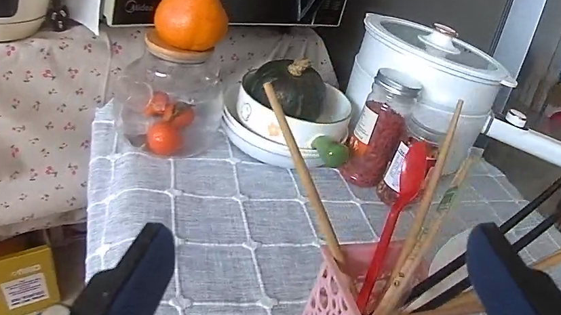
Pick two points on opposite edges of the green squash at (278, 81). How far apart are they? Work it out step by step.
True size ≈ 10.3 cm
Endpoints: (247, 73), (326, 95)
Apparent size = √((326 - 247)² + (95 - 73)²) = 82 px
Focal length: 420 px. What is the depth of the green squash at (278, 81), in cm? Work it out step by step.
Depth = focal length · true size / apparent size = 420 · 10.3 / 82 = 52.8 cm
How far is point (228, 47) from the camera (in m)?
0.658
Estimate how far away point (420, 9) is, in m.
0.848
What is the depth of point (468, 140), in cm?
58.2
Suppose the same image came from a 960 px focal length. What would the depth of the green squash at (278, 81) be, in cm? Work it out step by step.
Depth = focal length · true size / apparent size = 960 · 10.3 / 82 = 120.6 cm
